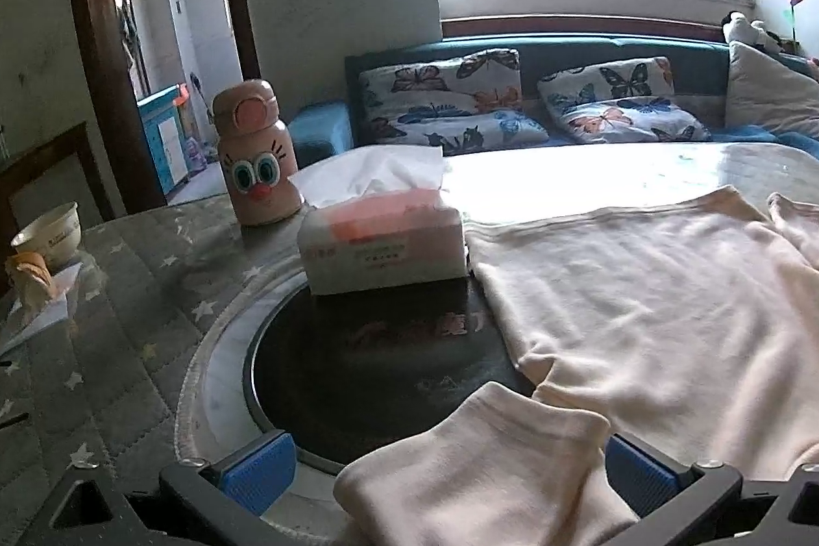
If this photo were cropped to just its right half, would most of the bowl at (53, 235) survive the crop?
No
If you ran np.fliplr on the photo, which side would the cream garment at (716, 328) appear on, right or left?
Left
